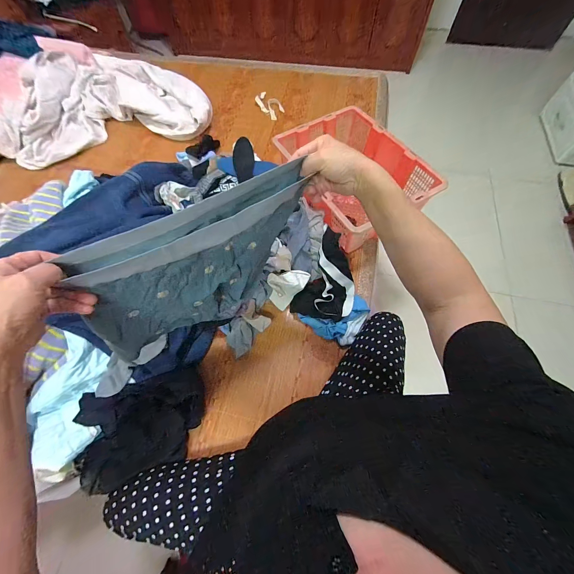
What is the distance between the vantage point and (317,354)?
0.699 meters

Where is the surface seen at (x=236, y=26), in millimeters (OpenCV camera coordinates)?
(-362, -1880, 1832)

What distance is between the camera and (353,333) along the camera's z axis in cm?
71.2

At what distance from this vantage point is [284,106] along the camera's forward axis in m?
1.160

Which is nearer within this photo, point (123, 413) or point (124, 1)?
point (123, 413)

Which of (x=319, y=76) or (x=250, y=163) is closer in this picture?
(x=250, y=163)

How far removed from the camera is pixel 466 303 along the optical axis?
317 mm

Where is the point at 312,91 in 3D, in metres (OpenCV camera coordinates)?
(0.116, -0.873, 1.135)

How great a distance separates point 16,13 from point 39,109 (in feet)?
3.187

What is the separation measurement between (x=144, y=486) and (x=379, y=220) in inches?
26.74

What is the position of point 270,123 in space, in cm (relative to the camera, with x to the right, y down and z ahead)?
(-7.1, -70.8, 110.0)

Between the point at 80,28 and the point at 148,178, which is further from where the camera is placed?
the point at 80,28

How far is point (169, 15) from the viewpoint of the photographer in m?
1.765

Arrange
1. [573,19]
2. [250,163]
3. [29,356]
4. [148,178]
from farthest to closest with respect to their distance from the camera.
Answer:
[573,19], [250,163], [148,178], [29,356]

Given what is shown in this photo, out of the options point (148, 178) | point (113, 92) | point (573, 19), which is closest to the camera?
point (148, 178)

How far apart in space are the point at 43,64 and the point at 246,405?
157.0 centimetres

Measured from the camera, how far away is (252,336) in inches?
27.60

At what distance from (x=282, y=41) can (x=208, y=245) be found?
222.7 centimetres

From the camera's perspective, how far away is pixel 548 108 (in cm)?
151.7

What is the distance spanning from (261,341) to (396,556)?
556 millimetres

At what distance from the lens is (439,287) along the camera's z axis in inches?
12.95

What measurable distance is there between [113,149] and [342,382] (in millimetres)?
1249

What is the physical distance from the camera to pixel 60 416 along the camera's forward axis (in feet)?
1.734
